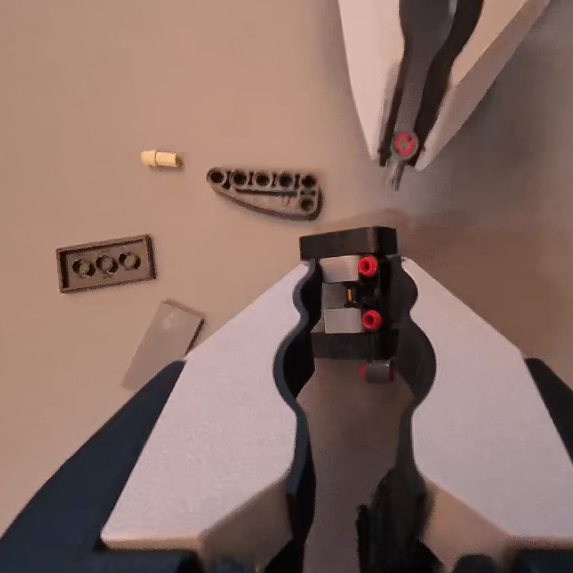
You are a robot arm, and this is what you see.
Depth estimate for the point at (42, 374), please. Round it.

Maybe 0.18 metres.

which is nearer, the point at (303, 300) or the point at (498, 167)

The point at (303, 300) is the nearer one.

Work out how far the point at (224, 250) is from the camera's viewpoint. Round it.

I'd estimate 0.18 metres.

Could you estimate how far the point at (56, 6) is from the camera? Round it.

I'd estimate 0.20 metres.

